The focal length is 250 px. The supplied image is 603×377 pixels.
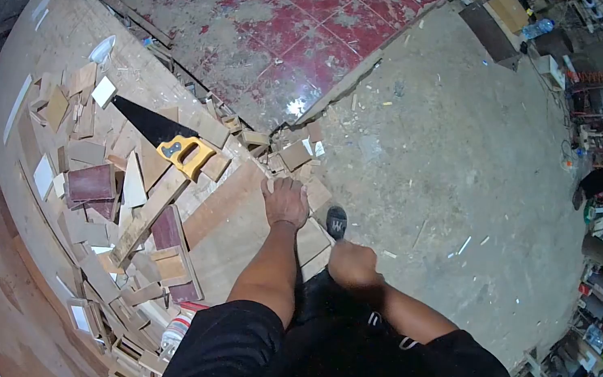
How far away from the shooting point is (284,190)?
23.34 inches

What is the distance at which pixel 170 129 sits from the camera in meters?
0.593

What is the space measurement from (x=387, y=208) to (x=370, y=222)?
0.428ft

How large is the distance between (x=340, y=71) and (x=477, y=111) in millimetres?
970

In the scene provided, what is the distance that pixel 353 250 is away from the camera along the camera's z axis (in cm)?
45.3

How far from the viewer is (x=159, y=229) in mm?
605

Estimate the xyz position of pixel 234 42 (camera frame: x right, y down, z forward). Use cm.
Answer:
(-34.4, -77.2, 111.8)

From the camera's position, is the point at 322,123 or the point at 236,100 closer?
the point at 236,100

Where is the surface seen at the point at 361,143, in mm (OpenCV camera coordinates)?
(327, -249, 1331)

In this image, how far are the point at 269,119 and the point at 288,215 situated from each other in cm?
75.0

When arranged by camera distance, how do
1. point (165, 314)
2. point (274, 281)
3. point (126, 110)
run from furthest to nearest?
point (165, 314), point (126, 110), point (274, 281)

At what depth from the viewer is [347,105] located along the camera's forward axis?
4.269 ft

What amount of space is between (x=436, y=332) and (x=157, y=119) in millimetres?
828

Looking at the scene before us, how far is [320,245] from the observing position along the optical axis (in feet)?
2.073

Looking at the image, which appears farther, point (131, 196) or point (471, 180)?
point (471, 180)

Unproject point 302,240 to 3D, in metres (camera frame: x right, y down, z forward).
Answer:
(0.003, 0.131, 0.624)

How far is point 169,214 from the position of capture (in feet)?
1.982

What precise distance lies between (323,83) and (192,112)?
30.10 inches

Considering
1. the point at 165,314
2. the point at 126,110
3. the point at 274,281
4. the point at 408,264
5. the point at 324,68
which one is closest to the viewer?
the point at 274,281

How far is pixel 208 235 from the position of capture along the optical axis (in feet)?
2.061

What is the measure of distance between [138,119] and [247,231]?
46.3cm

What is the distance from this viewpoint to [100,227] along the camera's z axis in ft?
2.071

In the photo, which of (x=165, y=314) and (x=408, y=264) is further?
(x=408, y=264)
